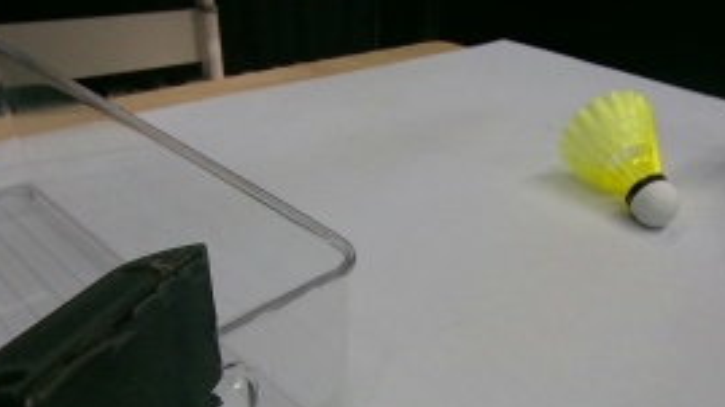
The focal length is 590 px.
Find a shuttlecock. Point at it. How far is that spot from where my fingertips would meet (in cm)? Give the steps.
Where the fingertips would meet: at (500, 287), depth ≈ 11.4 cm
Shuttlecock: at (610, 146), depth ≈ 34.9 cm
Forward = object depth − fingertip depth = 34.9 − 11.4 = 23.5 cm
Right of the fingertips ≈ 8.6 cm
Down from the fingertips ≈ -6.8 cm
Straight-line distance = √(forward² + right² + down²) = √(23.5² + 8.6² + (-6.8)²) = 25.9 cm
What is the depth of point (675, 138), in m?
0.480
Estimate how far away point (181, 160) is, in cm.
18.6
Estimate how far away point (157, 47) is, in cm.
118.2
